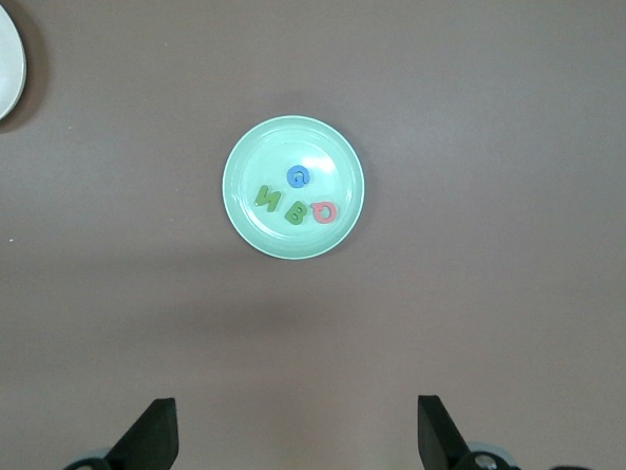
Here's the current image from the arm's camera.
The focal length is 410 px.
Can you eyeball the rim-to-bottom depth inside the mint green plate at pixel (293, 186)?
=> ~20 mm
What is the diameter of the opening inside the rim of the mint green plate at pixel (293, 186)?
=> ~186 mm
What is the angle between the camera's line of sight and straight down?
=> ~7 deg
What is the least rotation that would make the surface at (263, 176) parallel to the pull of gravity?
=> ~89 deg
